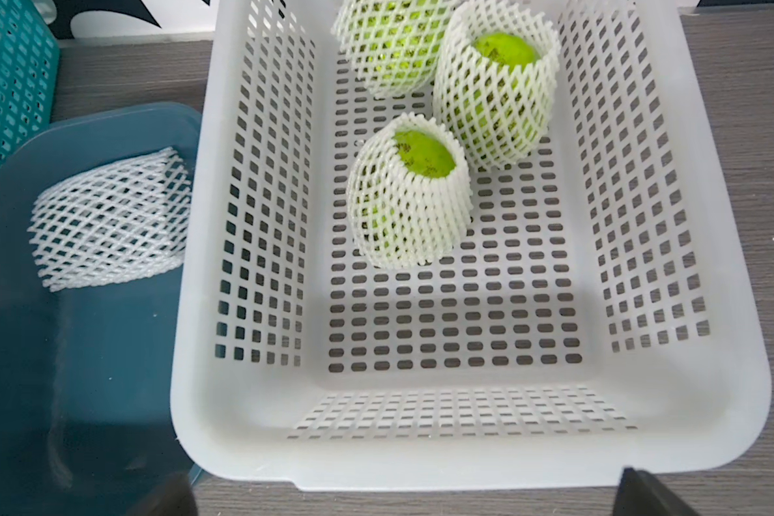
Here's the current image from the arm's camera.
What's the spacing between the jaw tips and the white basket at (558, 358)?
about 21.3 centimetres
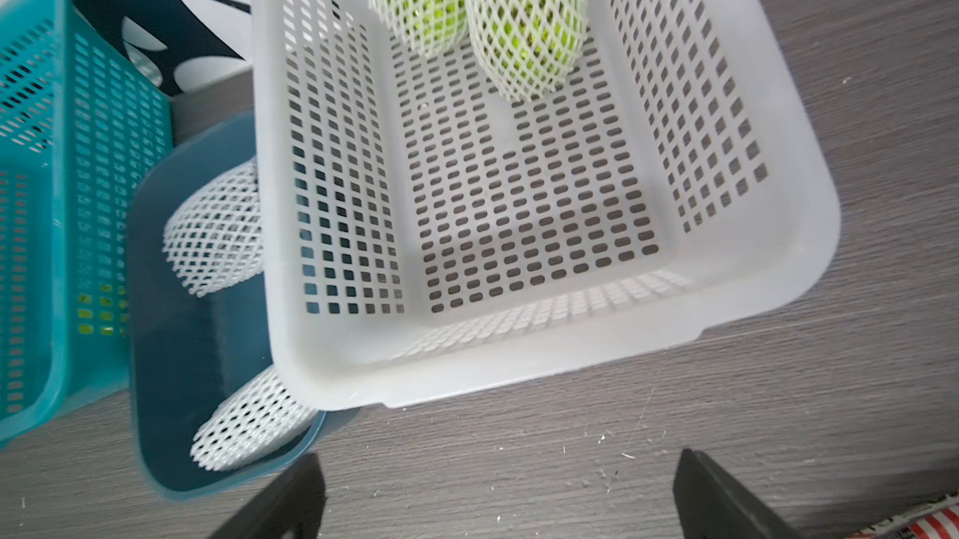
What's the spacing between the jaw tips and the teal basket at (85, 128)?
about 41.4 centimetres
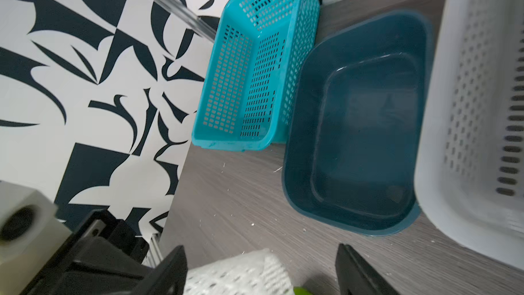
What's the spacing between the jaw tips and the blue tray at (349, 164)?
about 23.0 centimetres
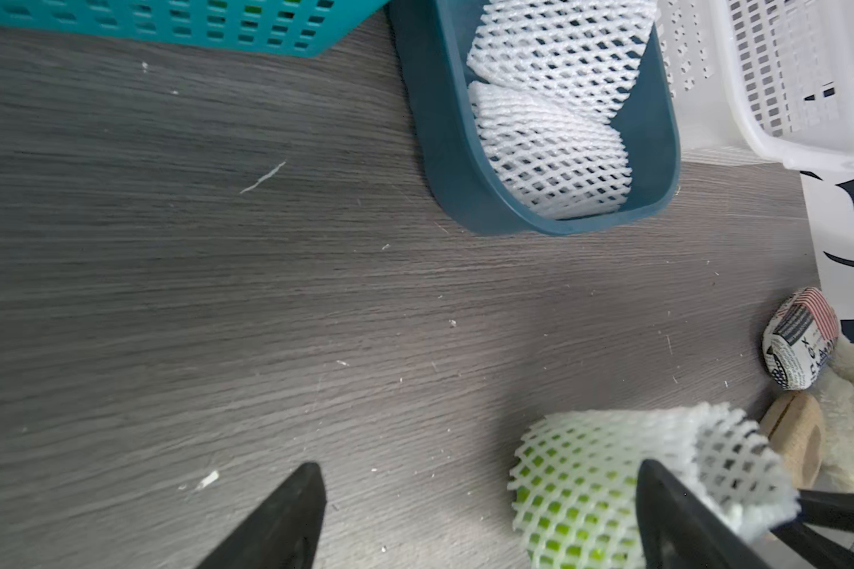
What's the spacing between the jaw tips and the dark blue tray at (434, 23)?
about 16.0 centimetres
